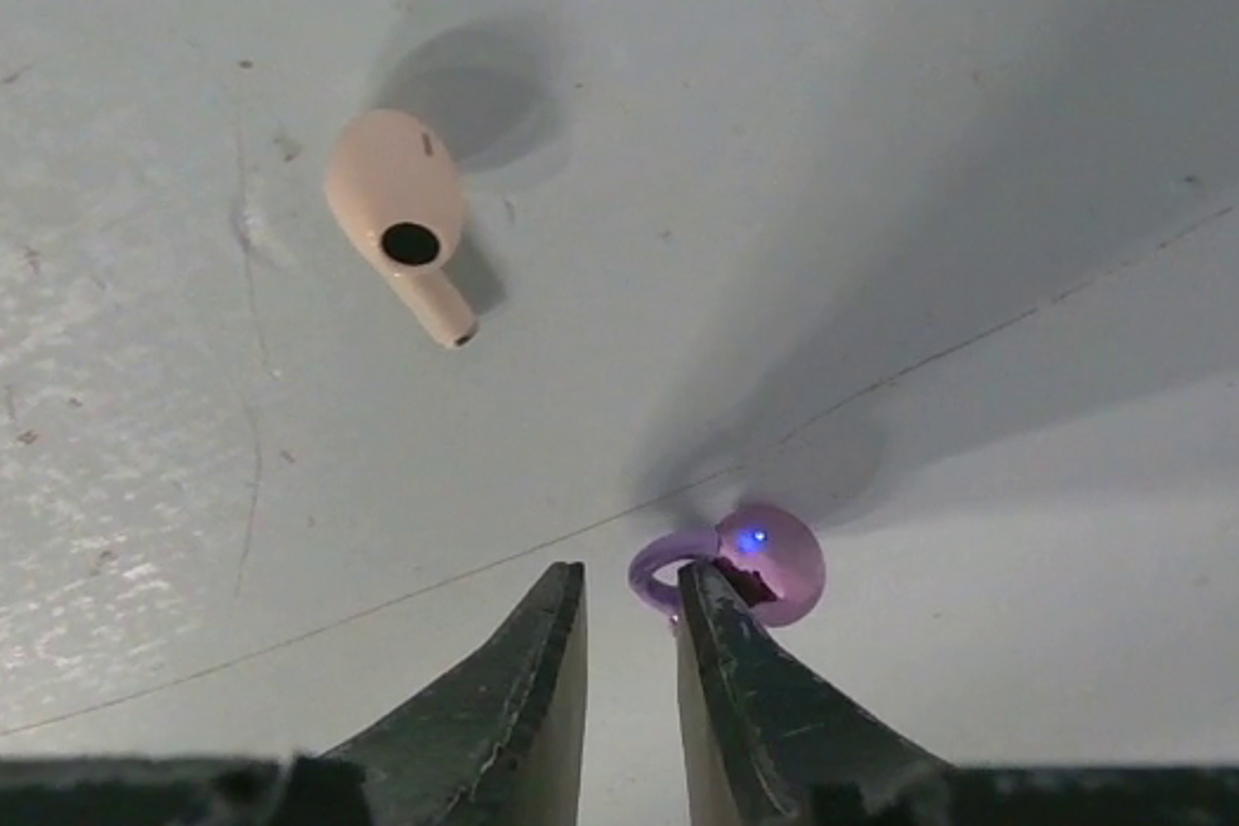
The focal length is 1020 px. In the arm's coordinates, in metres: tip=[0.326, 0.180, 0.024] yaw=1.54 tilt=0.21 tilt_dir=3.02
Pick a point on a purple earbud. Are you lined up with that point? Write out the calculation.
Purple earbud: at (761, 541)
Spot straight below the gripper: (629, 527)
Gap right in the picture ≈ 0.020 m
Gap up in the picture ≈ 0.002 m
Picture right, in the arm's axes = (cos(yaw), sin(yaw)) = (cos(1.54), sin(1.54)) = (0.031, 1.000)
Picture up, in the arm's axes = (-sin(yaw), cos(yaw)) = (-1.000, 0.031)
Move = gap right × picture right + gap up × picture up = 0.020 × (0.031, 1.000) + 0.002 × (-1.000, 0.031) = (-0.001, 0.020) m
Target = tip + move = (0.326, 0.180) + (-0.001, 0.020) = (0.325, 0.200) m
Distance to move = √((-0.001)² + 0.020²) = 0.02002 m
Lined up (within 0.02 m)? 0.02002 ≥ 0.02, so no
